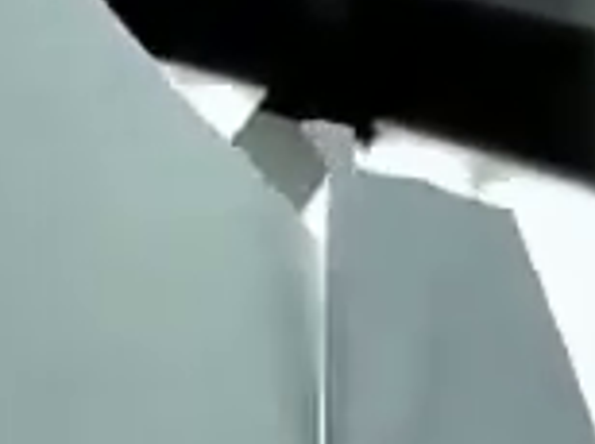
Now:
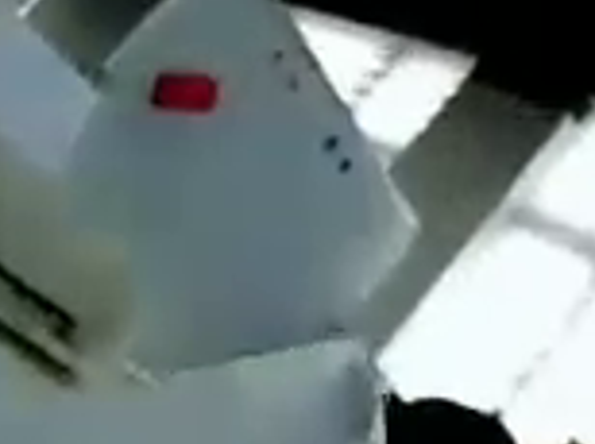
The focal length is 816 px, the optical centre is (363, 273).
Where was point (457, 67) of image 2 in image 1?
[248, 97]
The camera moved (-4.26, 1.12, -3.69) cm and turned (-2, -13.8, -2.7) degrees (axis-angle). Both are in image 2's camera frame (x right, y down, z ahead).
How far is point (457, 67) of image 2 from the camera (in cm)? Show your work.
In image 1: (248, 97)
Lens distortion: too large to triangulate
Depth by eye ~ 407.1 cm
